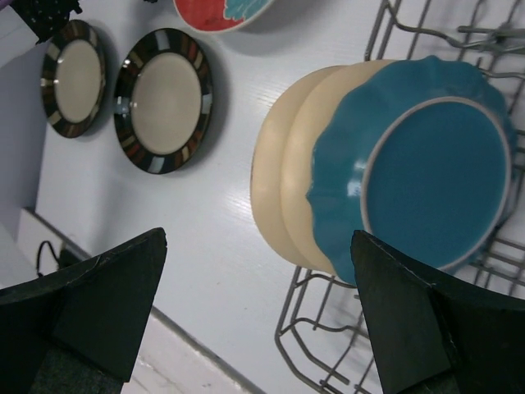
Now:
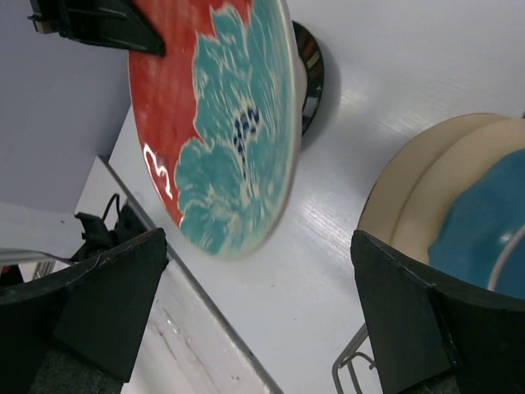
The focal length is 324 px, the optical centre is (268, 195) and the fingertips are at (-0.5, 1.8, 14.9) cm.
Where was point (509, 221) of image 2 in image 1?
[357, 148]
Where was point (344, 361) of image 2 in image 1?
[283, 329]
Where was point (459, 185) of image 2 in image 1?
[316, 130]
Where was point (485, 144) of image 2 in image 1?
[329, 90]
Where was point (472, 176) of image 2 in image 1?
[323, 119]
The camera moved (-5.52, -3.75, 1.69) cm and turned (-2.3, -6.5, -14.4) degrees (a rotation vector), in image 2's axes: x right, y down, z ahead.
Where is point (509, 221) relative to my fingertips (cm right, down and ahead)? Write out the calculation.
Match in image 1: (357, 148)
Lens distortion: small
With the camera's turn undone = (357, 148) rotated by (2.3, 6.5, 14.4) degrees = (409, 162)
Disparity in x = 409 - 509 = -100 px
Pixels from centre = 409 - 268 = 141 px
Depth = (focal length * move right - pixels from centre * move ahead) / disparity = (324 * (-5.52) - 141 * 1.69) / (-100) = (-1788.48 - 238.29) / (-100) = -2026.77 / (-100) = 20.3 cm
Right of the camera ≈ 15.3 cm
Down from the camera ≈ 1.6 cm
Offset = (right, down, depth) - fingertips = (15.3, 1.6, 20.3) - (-0.5, 1.8, 14.9) = (15.8, -0.2, 5.4) cm
If I closed now, would that point be between the fingertips? no
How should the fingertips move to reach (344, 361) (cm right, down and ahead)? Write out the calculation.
Match in image 1: (283, 329)
Lens distortion: small
With the camera's turn undone = (283, 329) rotated by (2.3, 6.5, 14.4) degrees = (287, 319)
Disparity in x = 287 - 344 = -57 px
Pixels from centre = 287 - 268 = 19 px
Depth = (focal length * move right - pixels from centre * move ahead) / disparity = (324 * (-5.52) - 19 * 1.69) / (-57) = (-1788.48 - 32.11) / (-57) = -1820.59 / (-57) = 31.9 cm
Right of the camera ≈ 7.5 cm
Down from the camera ≈ 16.5 cm
Offset = (right, down, depth) - fingertips = (7.5, 16.5, 31.9) - (-0.5, 1.8, 14.9) = (8.0, 14.7, 17.0) cm
If I closed now, would that point be between the fingertips? no
